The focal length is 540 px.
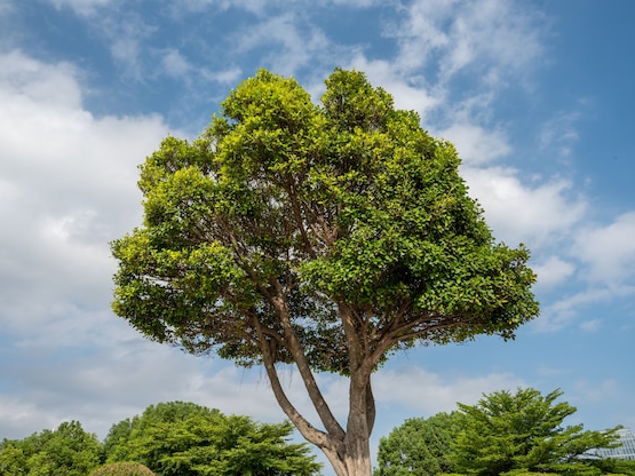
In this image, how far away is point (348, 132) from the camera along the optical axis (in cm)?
1440

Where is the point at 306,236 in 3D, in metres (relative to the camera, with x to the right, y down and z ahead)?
(-0.31, -0.05, 14.67)

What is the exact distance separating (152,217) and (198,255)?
2.08m

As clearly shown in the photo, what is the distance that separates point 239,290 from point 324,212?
3.00 metres

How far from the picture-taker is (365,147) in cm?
1330

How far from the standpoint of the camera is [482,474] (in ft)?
76.2

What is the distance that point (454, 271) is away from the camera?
40.0 ft

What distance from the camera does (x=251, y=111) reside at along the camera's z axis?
1330cm

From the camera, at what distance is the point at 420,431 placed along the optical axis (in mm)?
38687

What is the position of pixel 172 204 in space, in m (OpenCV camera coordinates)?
(-3.66, -0.85, 13.52)

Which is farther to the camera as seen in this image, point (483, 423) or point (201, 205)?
point (483, 423)

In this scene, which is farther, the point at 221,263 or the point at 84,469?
the point at 84,469

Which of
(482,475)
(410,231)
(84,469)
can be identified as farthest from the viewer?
(84,469)

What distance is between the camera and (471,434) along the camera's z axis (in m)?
23.4

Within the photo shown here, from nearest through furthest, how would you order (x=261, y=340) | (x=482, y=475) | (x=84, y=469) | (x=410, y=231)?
(x=410, y=231) < (x=261, y=340) < (x=482, y=475) < (x=84, y=469)

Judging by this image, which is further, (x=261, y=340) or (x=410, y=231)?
(x=261, y=340)

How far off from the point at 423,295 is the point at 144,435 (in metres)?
33.1

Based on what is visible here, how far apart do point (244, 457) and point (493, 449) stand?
15.3 metres

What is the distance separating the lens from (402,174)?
42.1 ft

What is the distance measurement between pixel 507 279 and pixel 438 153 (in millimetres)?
3482

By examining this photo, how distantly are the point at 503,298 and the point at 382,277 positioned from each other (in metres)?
2.87

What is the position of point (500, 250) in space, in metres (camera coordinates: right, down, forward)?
(4.45, 0.29, 13.20)

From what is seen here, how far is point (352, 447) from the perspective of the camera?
1351 centimetres
